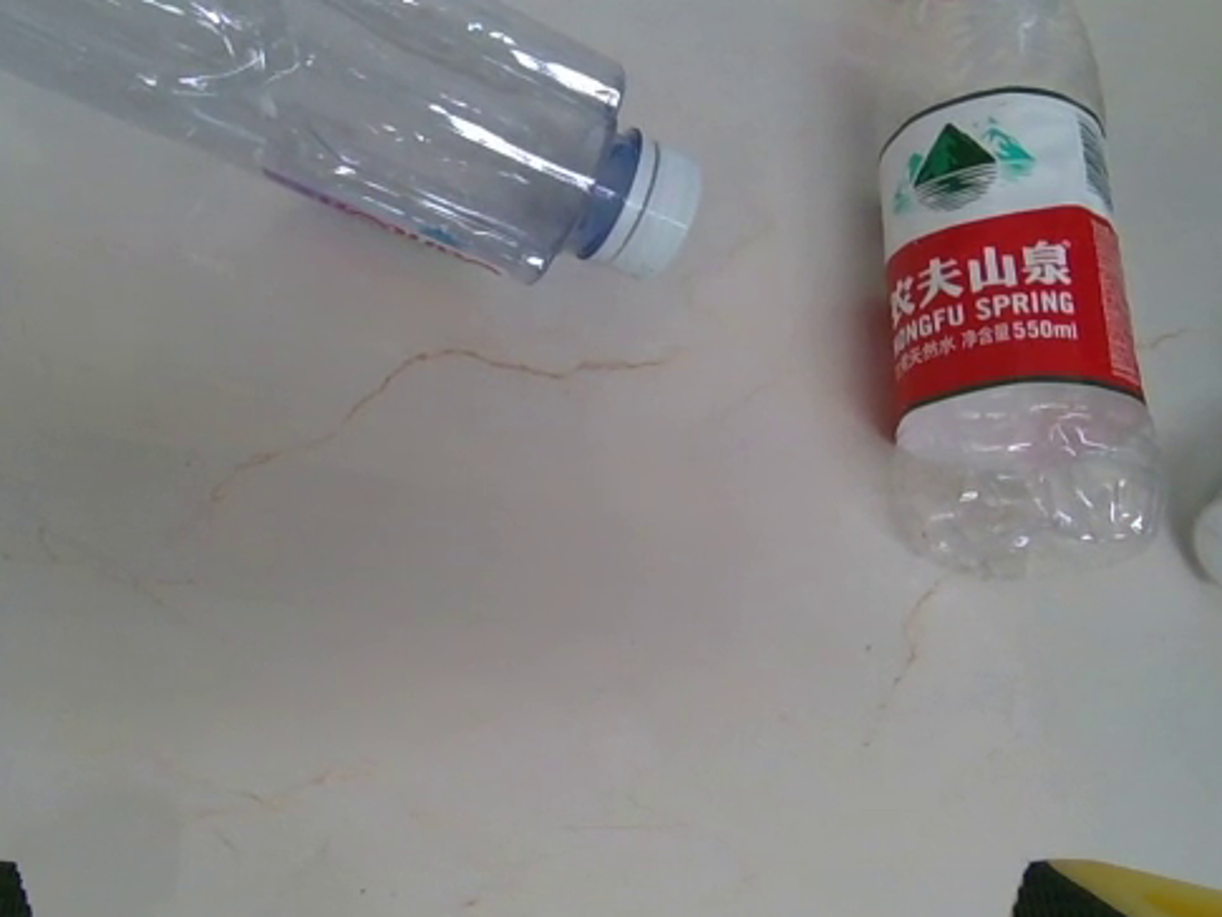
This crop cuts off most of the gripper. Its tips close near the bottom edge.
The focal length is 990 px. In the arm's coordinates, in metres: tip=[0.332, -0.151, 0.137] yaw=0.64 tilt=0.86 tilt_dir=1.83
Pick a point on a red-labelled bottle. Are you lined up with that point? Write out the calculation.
Red-labelled bottle: pixel (1014, 321)
Spot straight below the gripper: (283, 902)
Offset right in the image ≈ 0.170 m
Offset up in the image ≈ 0.139 m
Image right, in the arm's axes = (cos(yaw), sin(yaw)) = (cos(0.64), sin(0.64)) = (0.802, 0.597)
Image up, in the arm's axes = (-sin(yaw), cos(yaw)) = (-0.597, 0.802)
Move = offset right · image right + offset up · image up = 0.170 · (0.802, 0.597) + 0.139 · (-0.597, 0.802) = (0.053, 0.213) m
New position = tip + move = (0.332, -0.151) + (0.053, 0.213) = (0.385, 0.062) m
Distance to move = √(0.053² + 0.213²) = 0.219 m
Lined up (within 0.02 m)? 0.219 ≥ 0.02, so no
